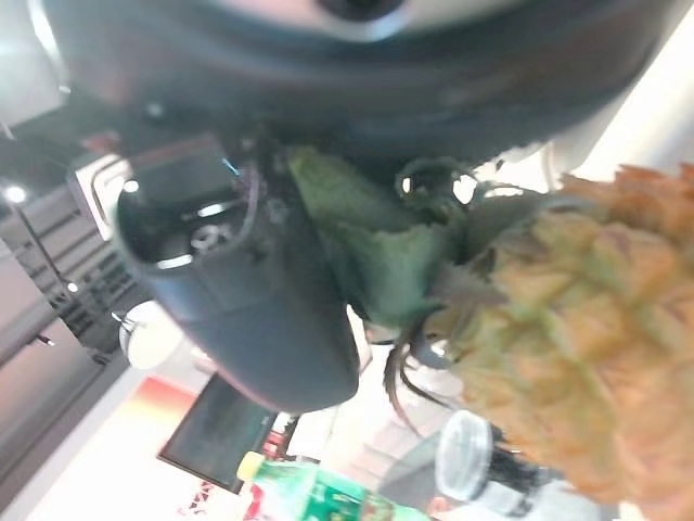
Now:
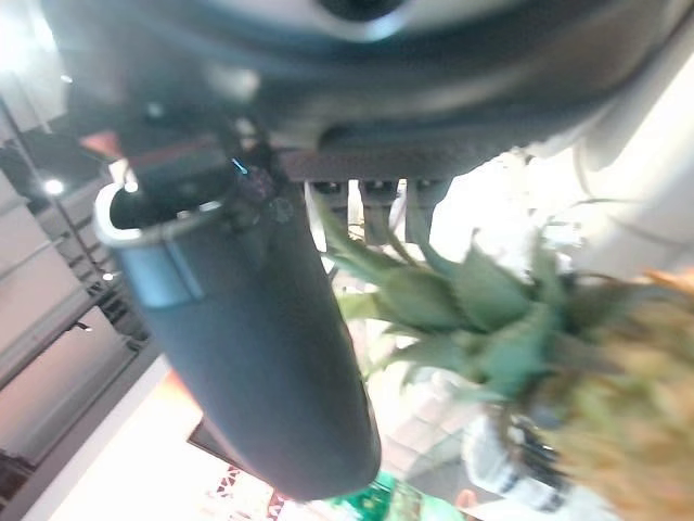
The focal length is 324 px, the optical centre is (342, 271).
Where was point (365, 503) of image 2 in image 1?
[334, 517]
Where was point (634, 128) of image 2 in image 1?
[597, 134]
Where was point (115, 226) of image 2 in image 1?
on the gripper
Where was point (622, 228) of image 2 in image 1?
hidden
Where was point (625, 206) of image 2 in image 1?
hidden
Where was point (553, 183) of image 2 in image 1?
hidden
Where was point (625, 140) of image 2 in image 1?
[588, 146]
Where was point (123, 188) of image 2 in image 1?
on the gripper
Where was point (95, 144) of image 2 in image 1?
on the gripper
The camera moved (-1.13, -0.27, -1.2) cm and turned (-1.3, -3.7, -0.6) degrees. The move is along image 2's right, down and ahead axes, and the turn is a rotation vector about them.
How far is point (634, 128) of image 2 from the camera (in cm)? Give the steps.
In image 1: (597, 134)
Lens distortion: too large to triangulate
Depth ≈ 36.8 cm
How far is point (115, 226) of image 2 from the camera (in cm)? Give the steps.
In image 1: it moves with the camera, so can't triangulate
Depth ≈ 5.3 cm
